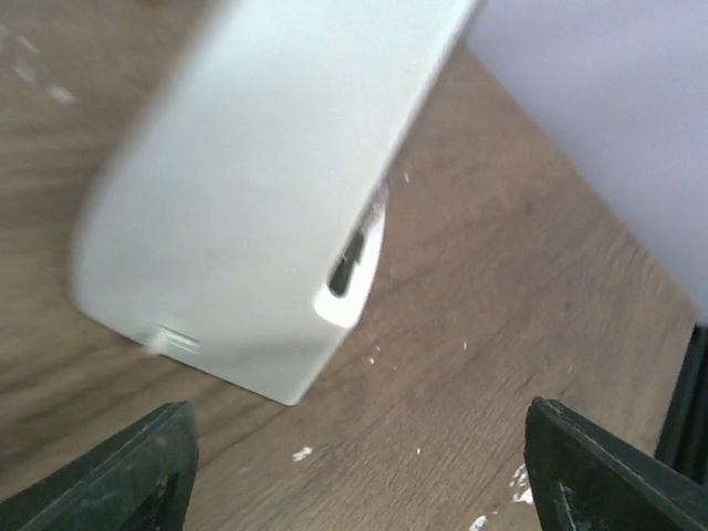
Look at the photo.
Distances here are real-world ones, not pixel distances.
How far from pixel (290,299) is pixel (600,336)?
30.3 cm
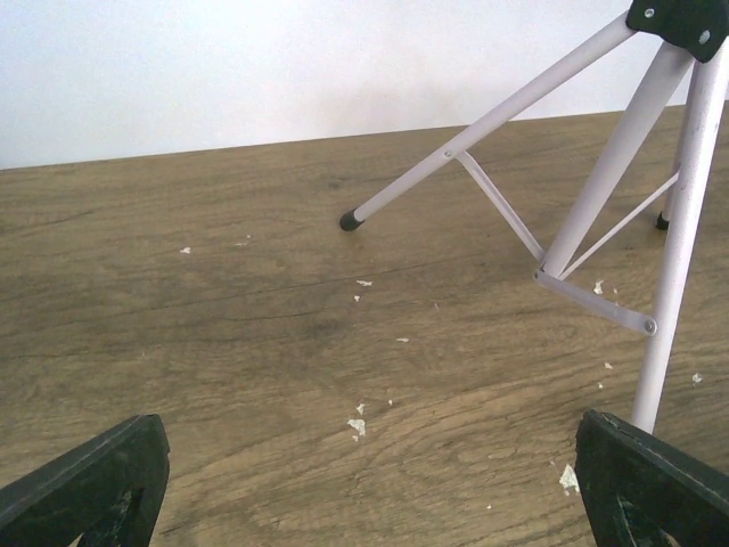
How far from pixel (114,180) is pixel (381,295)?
34.2 cm
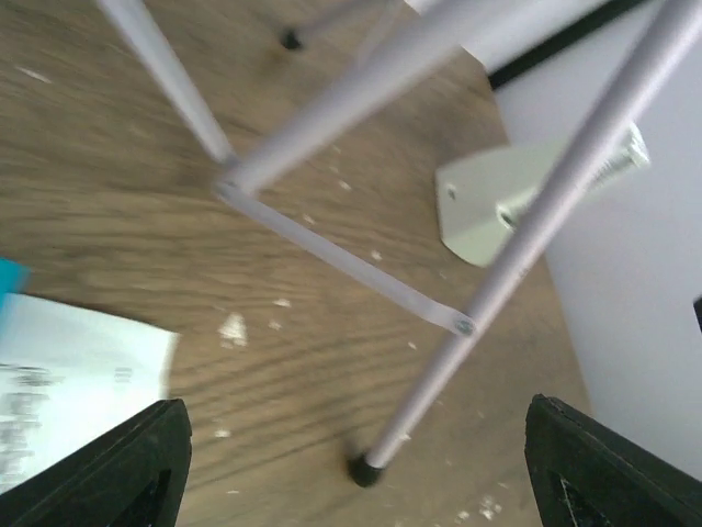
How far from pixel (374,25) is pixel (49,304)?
48.1 cm
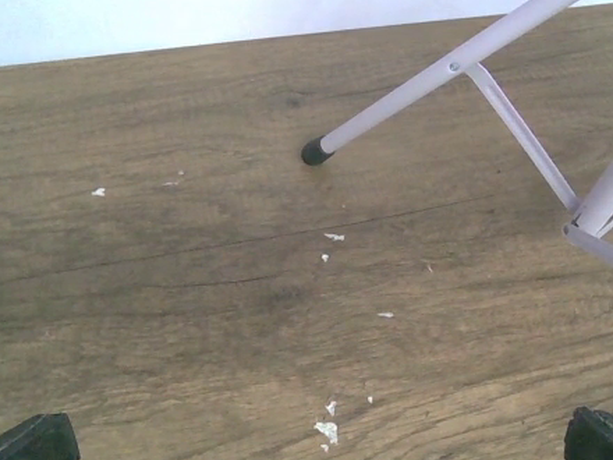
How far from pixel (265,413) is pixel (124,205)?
19.3 cm
